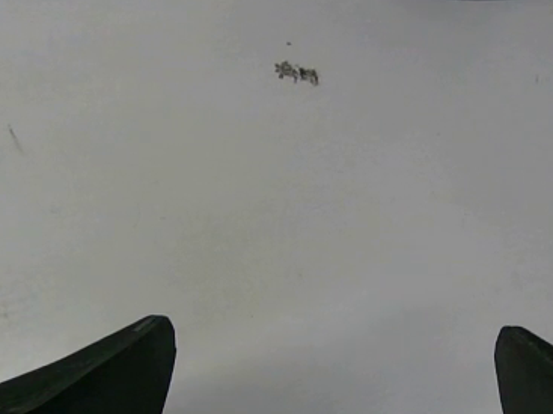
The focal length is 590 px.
the surface at <484, 315> z distance from camera (centimetres)	37.7
farther target (the surface at <157, 234>, the surface at <273, 41>)	surface at <273, 41>
the surface at <543, 33> distance to camera (centimetres)	48.6
